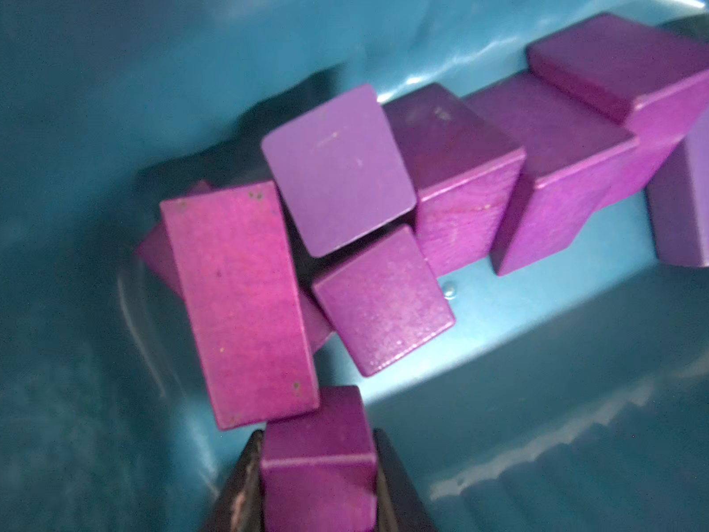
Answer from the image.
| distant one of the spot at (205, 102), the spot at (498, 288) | The spot at (498, 288) |
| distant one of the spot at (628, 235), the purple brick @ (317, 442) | The spot at (628, 235) |
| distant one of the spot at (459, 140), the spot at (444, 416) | The spot at (444, 416) |
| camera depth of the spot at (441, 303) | 75 millimetres |
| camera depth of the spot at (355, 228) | 67 millimetres |
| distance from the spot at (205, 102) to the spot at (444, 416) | 123 millimetres |
